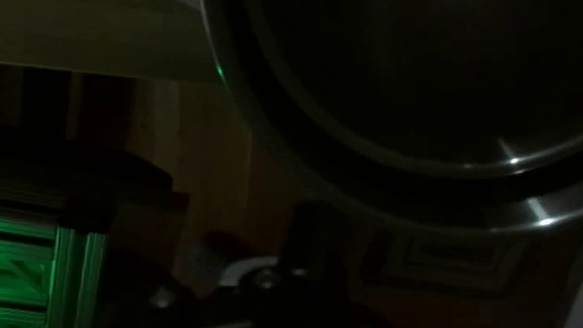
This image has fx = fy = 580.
> So how far away from us is point (542, 72) in this picture?
a. 0.440 meters
b. 0.272 meters
b
> What's the distance from my viewpoint to point (102, 252)?
a. 0.496 meters
b. 1.243 meters
c. 0.786 meters
d. 1.967 meters
a
> How far off is point (143, 93) from whoever took this picture?
a. 1.386 meters
b. 0.426 meters
c. 0.768 meters
a
> Check which of point (501, 195) and point (148, 37) is farther from the camera.
a. point (501, 195)
b. point (148, 37)
b
> Who's closer to the camera, point (515, 325) or point (340, 39)?
a. point (340, 39)
b. point (515, 325)
a
